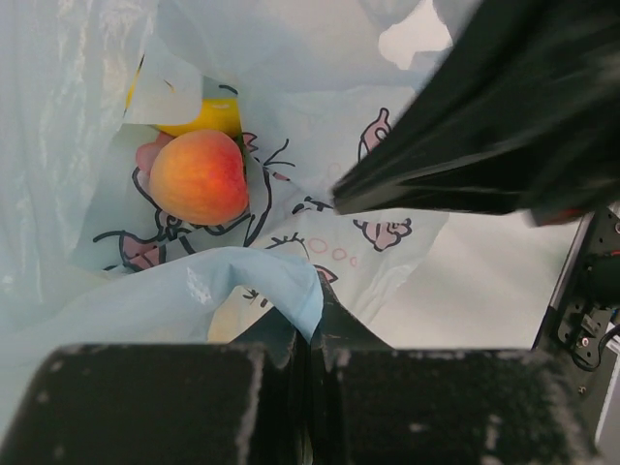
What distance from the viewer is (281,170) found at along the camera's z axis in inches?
13.54

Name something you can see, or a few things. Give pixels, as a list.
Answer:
- plastic bag [242, 280]

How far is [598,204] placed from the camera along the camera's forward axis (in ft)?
0.455

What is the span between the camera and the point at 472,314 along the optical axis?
41.1 centimetres

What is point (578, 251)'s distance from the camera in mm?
473

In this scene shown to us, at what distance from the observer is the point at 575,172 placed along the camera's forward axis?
0.128 m

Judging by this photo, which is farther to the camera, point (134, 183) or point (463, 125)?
point (134, 183)

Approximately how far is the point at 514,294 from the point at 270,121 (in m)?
0.333

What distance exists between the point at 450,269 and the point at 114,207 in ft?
1.092

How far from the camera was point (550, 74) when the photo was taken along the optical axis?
9.7 cm

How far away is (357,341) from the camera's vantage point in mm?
84

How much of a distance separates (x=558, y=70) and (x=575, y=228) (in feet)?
1.588

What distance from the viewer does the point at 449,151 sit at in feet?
0.437

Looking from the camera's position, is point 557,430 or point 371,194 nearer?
point 557,430

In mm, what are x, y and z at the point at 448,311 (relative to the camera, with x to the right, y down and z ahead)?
(144, 82, 401)

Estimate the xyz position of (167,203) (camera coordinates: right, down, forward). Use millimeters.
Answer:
(-112, -23, 299)

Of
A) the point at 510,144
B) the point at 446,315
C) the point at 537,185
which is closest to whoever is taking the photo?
the point at 510,144

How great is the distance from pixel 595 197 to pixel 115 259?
318mm
